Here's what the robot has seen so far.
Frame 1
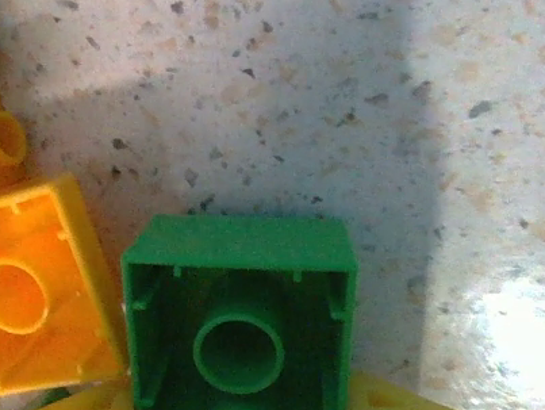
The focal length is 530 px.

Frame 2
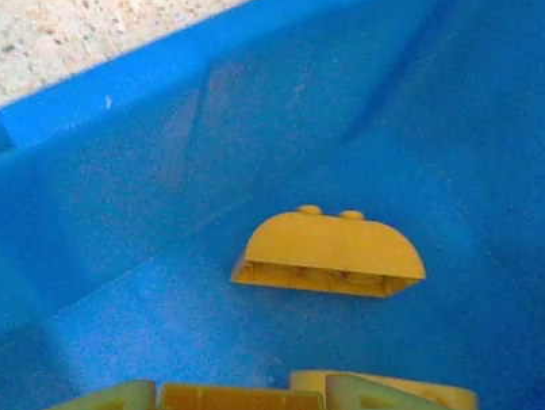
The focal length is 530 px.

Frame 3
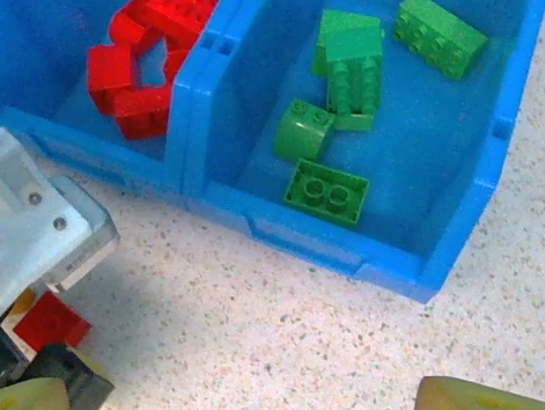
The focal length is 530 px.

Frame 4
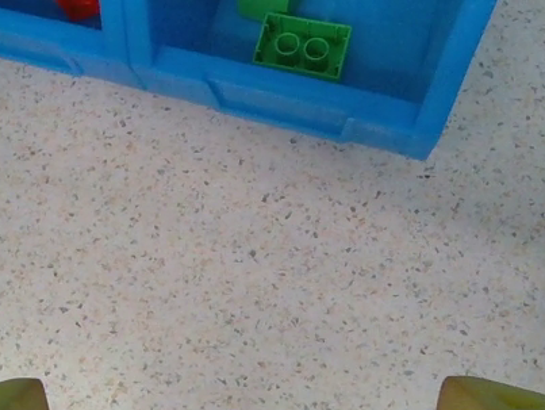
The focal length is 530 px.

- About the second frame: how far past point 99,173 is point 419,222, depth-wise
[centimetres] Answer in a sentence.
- My estimate is 11.5 cm.
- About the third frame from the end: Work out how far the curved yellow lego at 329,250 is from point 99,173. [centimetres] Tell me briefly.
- roughly 9.2 cm
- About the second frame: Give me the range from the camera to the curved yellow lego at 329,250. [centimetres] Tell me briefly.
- 18.6 cm, roughly.
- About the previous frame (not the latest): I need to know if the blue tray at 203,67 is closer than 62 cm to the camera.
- Yes
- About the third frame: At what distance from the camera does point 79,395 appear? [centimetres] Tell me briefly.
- 24.1 cm from the camera.
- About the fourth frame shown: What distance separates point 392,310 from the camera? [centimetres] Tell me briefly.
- Around 27.5 cm.
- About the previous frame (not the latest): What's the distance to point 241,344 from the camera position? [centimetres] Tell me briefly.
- Estimated at 32.6 cm.
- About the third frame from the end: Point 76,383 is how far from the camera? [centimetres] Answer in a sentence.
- That's 17.9 cm.
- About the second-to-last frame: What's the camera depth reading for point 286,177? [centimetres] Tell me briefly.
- Close to 36.8 cm.
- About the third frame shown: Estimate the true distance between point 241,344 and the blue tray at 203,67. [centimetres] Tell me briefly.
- roughly 16.7 cm
